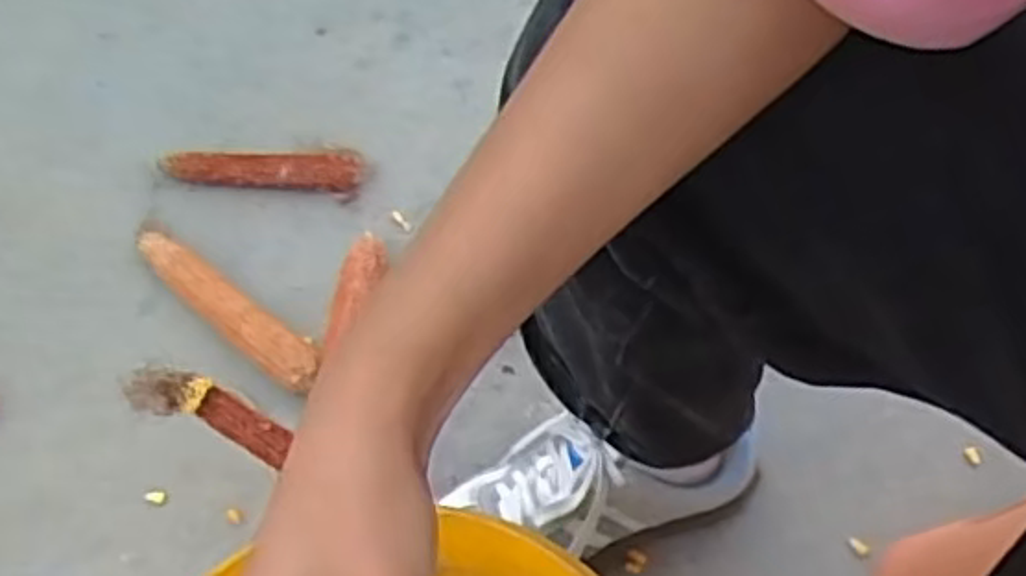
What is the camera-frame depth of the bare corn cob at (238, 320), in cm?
82.8
